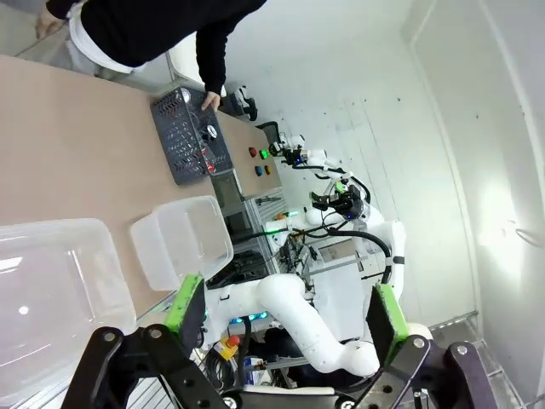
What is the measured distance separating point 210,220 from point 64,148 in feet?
1.959

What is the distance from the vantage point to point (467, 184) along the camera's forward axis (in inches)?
110.55

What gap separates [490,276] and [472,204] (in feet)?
2.636

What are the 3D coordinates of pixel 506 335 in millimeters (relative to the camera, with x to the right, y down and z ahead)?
(2436, 1317, 2362)

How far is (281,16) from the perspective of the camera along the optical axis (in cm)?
266.3

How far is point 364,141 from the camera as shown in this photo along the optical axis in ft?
10.387

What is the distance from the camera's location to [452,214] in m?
3.063

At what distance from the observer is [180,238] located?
2.881 ft

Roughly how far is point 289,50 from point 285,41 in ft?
0.434

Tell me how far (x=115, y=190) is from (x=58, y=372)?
43.4 centimetres

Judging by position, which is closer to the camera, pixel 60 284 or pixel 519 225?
pixel 60 284

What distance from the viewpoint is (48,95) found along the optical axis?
512 mm

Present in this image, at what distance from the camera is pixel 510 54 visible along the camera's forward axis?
4.828 feet

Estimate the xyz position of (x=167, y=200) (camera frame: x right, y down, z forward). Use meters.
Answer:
(-0.305, -0.024, 0.863)

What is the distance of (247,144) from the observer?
2204 millimetres

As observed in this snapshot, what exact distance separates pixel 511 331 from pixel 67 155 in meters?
3.579

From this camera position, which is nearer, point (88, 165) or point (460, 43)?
point (88, 165)

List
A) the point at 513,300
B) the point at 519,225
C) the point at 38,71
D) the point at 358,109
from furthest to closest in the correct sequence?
the point at 358,109, the point at 513,300, the point at 519,225, the point at 38,71

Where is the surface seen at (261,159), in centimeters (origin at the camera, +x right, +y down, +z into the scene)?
(-9.2, -39.1, 244.1)

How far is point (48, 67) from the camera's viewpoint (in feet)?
1.701

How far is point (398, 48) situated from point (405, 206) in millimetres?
1787

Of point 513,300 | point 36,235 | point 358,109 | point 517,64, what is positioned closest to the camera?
point 36,235

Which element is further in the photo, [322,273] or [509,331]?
[509,331]
